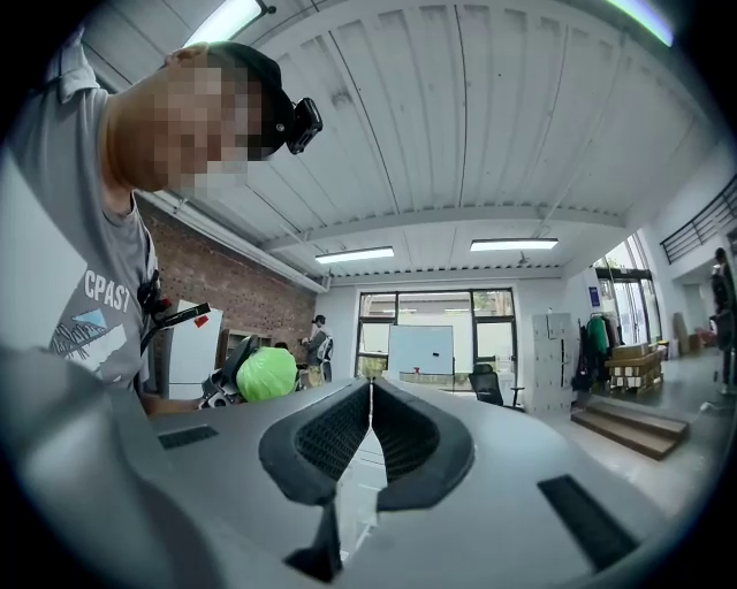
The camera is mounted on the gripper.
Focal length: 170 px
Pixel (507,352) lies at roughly 8.2 ft from the camera.
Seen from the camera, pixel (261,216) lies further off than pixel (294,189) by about 1.4 ft.
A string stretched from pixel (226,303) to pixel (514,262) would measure 16.6 ft.
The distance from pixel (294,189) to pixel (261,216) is 2.6 ft.
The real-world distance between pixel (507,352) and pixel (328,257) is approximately 11.1 ft.
